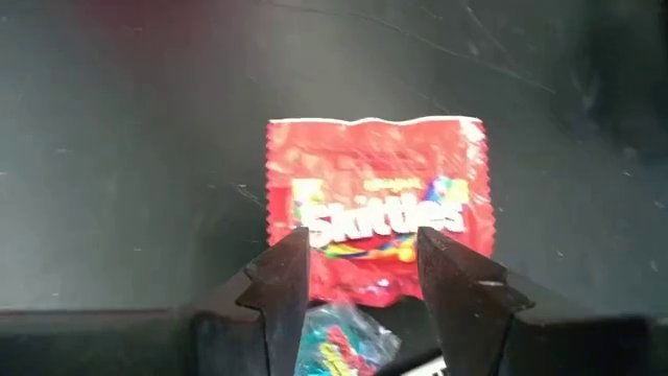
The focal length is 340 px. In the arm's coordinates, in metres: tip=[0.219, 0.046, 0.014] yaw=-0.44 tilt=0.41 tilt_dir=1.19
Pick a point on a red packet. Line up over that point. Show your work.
Red packet: pixel (360, 245)
Where the gripper would land: (364, 239)
Error right in the picture ≈ -0.001 m
Error up in the picture ≈ -0.002 m
Picture right, in the arm's axes = (cos(yaw), sin(yaw)) = (cos(-0.44), sin(-0.44)) = (0.905, -0.426)
Picture up, in the arm's axes = (-sin(yaw), cos(yaw)) = (0.426, 0.905)
Move = error right · picture right + error up · picture up = -0.001 · (0.905, -0.426) + (-0.002) · (0.426, 0.905) = (-0.002, -0.001) m
Goal = tip + move = (0.219, 0.046) + (-0.002, -0.001) = (0.217, 0.045) m
Distance to move = √((-0.002)² + (-0.001)²) = 0.002 m
Lined up before the move (within 0.02 m)? 0.002 < 0.02, so yes
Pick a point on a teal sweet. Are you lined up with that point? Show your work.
Teal sweet: pixel (338, 345)
Where the gripper would land: (364, 239)
Error right in the picture ≈ -0.009 m
Error up in the picture ≈ -0.040 m
Picture right, in the arm's axes = (cos(yaw), sin(yaw)) = (cos(-0.44), sin(-0.44)) = (0.905, -0.426)
Picture up, in the arm's axes = (-sin(yaw), cos(yaw)) = (0.426, 0.905)
Move = error right · picture right + error up · picture up = -0.009 · (0.905, -0.426) + (-0.040) · (0.426, 0.905) = (-0.025, -0.032) m
Goal = tip + move = (0.219, 0.046) + (-0.025, -0.032) = (0.194, 0.014) m
Distance to move = √((-0.025)² + (-0.032)²) = 0.041 m
Lined up (within 0.02 m)? 0.041 ≥ 0.02, so no
